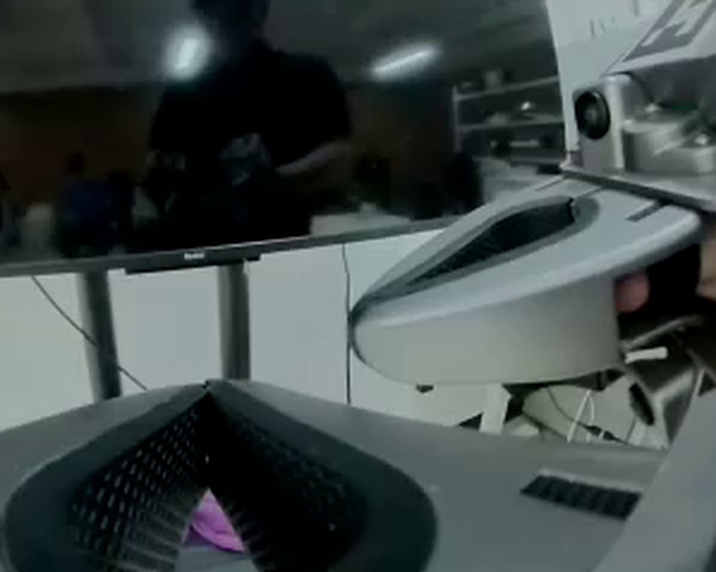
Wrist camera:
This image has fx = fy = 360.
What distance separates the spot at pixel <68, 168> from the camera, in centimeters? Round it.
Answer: about 25cm
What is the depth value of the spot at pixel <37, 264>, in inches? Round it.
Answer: about 10in
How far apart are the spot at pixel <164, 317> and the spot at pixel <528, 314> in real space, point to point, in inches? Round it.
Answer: about 36in
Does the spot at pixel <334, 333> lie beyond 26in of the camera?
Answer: yes
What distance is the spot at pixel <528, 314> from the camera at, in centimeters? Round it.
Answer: about 9cm
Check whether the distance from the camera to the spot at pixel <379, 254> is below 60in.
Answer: yes
